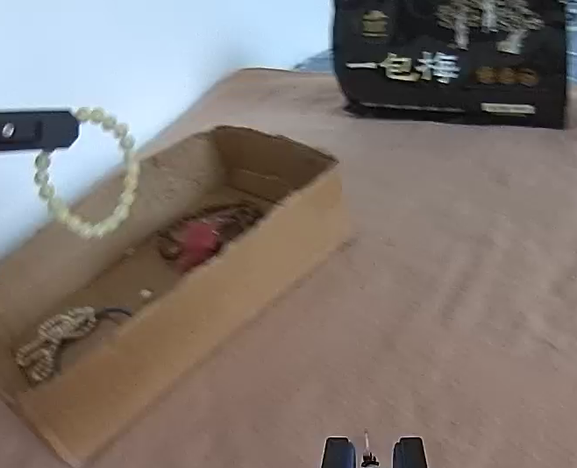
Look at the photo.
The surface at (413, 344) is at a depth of 28.9 cm.
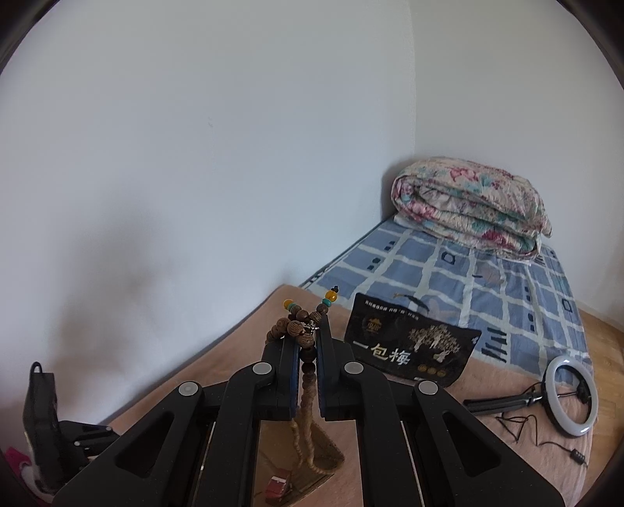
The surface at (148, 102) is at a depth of 23.7 cm.
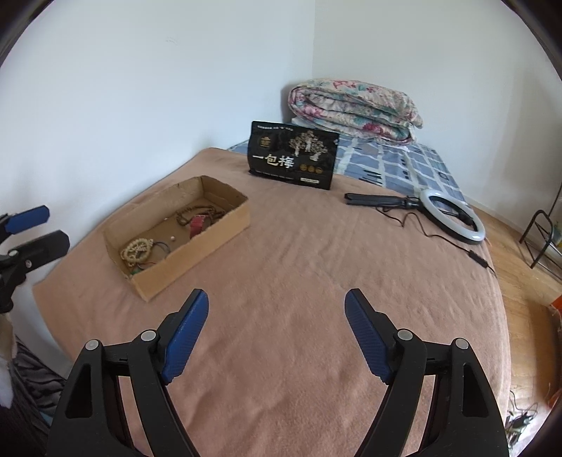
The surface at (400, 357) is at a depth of 6.1 cm.
